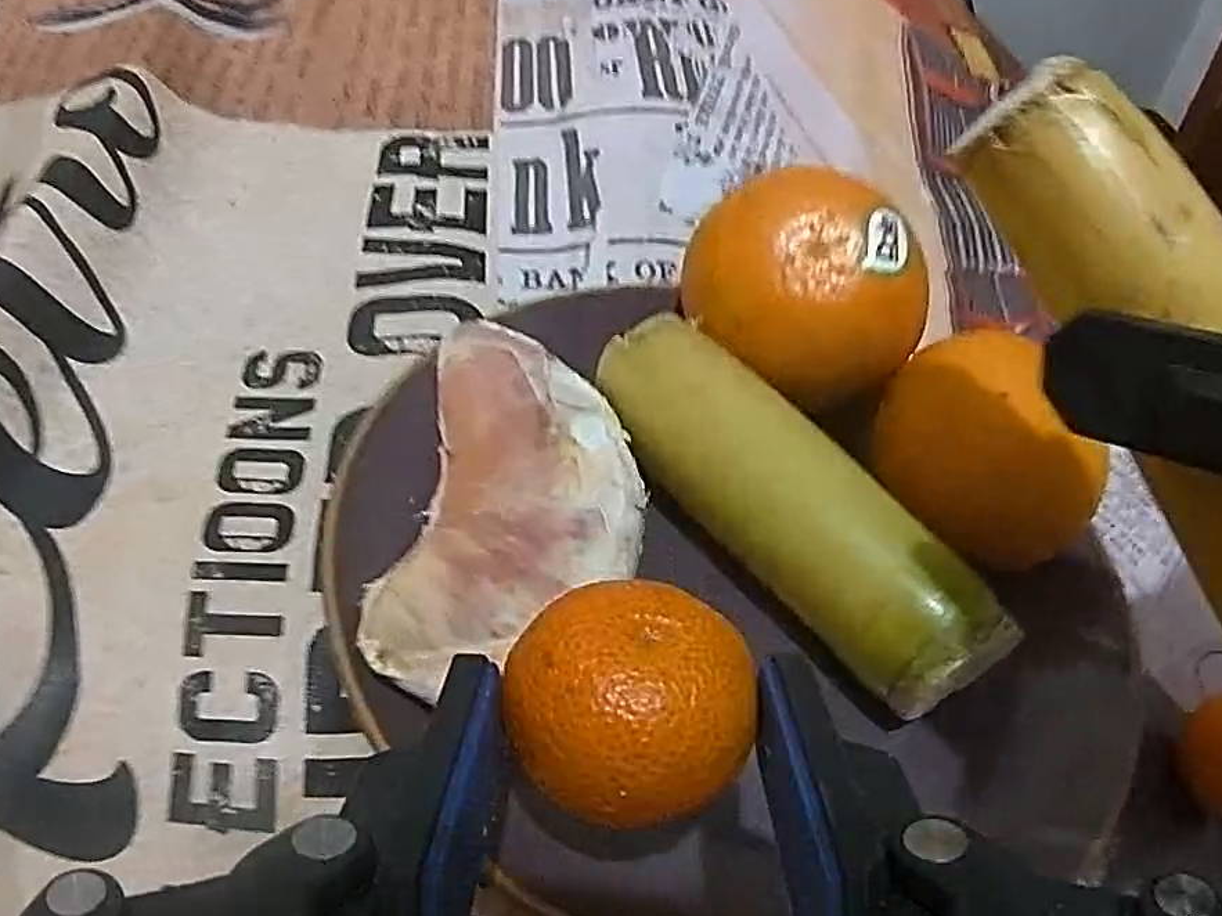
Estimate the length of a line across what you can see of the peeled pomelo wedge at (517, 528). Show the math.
Real size ≈ 4.6 cm
Edges: (431, 502), (637, 564)
Size in pixels = √((637 − 431)² + (564 − 502)²) = 215 px
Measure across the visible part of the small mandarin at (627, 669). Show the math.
Real size ≈ 3.5 cm
Edges: (624, 580), (635, 831)
Size in pixels = √((635 − 624)² + (831 − 580)²) = 251 px
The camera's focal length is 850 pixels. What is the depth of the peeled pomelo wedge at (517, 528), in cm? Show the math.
Distance from the camera = focal length × real size / size in pixels = 850 × 4.6 / 215 = 18.2 cm
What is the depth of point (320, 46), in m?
0.321
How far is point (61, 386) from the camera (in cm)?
20.0
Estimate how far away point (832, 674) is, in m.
0.185
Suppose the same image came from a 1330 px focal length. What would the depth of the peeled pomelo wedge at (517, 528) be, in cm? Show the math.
Distance from the camera = focal length × real size / size in pixels = 1330 × 4.6 / 215 = 28.5 cm
